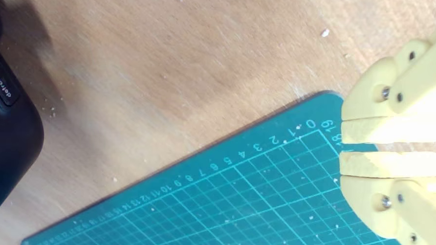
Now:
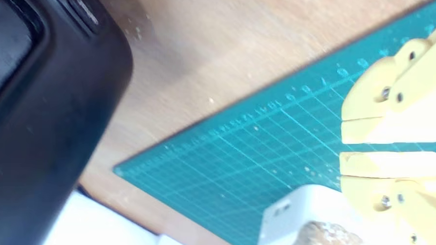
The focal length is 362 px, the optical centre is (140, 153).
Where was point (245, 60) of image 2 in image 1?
[141, 147]
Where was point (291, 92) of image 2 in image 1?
[177, 179]
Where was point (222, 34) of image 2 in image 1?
[122, 124]
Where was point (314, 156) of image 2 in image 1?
[201, 240]
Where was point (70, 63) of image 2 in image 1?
out of view
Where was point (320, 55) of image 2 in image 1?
[197, 150]
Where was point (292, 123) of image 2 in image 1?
[181, 206]
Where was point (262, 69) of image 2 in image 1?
[155, 156]
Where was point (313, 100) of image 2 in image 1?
[194, 188]
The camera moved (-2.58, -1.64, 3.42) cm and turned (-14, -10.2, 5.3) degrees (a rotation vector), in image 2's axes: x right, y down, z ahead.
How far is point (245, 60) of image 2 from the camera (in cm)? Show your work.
Match in image 1: (141, 147)
Lens distortion: small
Without the rotation = (141, 147) rotated by (14, 10.2, -5.3) degrees = (203, 52)
Shift in x = 203 - 245 = -42 px
Pixels from centre = 203 - 140 = 63 px
Depth = (focal length · move right - pixels from centre · move ahead) / shift = (362 · (-2.58) - 63 · 3.42) / (-42) = (-933.96 - 215.46) / (-42) = -1149.42 / (-42) = 27.4 cm
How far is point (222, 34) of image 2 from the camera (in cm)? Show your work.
Match in image 1: (122, 124)
Lens distortion: small
Without the rotation = (122, 124) rotated by (14, 10.2, -5.3) degrees = (181, 30)
Shift in x = 181 - 222 = -41 px
Pixels from centre = 181 - 140 = 41 px
Depth = (focal length · move right - pixels from centre · move ahead) / shift = (362 · (-2.58) - 41 · 3.42) / (-41) = (-933.96 - 140.22) / (-41) = -1074.18 / (-41) = 26.2 cm
